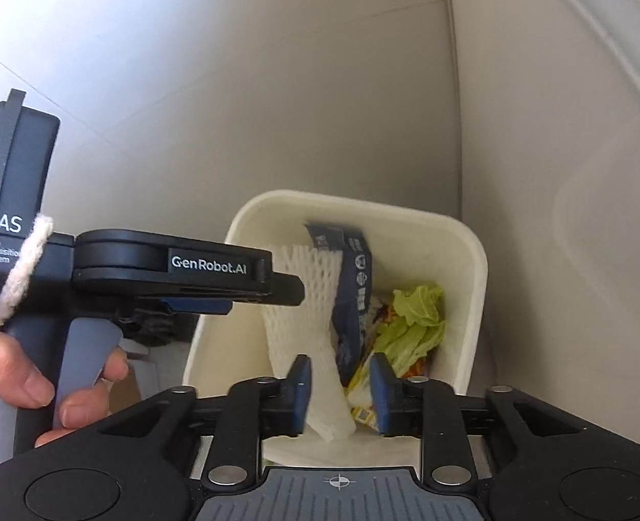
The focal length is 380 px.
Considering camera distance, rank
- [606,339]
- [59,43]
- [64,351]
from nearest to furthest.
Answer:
[64,351], [606,339], [59,43]

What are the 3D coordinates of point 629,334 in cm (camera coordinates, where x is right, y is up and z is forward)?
(13.4, -3.1, 12.5)

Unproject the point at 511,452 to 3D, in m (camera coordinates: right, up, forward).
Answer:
(0.035, -0.036, 0.059)

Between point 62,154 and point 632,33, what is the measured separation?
1.465 feet

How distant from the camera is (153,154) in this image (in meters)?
0.369

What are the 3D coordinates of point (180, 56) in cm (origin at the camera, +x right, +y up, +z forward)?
(-11.3, 16.3, 26.2)

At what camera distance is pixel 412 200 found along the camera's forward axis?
1.707 feet

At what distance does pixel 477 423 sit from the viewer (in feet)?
0.248

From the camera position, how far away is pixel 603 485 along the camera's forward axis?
0.137ft

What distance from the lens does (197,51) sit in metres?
0.261

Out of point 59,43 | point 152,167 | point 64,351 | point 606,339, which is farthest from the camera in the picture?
point 152,167

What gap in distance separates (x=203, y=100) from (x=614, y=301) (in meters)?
0.338

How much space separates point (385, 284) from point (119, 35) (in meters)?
0.344

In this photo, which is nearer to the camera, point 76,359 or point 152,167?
point 76,359

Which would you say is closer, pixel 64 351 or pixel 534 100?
pixel 64 351

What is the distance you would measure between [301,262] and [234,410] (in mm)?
273

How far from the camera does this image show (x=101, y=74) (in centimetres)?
25.6

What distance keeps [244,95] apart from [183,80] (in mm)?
58

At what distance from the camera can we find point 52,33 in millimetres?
197

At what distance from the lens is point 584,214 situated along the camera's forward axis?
15.2 cm

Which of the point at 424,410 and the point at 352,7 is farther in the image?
the point at 352,7

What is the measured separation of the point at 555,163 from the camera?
0.566ft

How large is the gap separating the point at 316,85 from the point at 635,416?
334mm
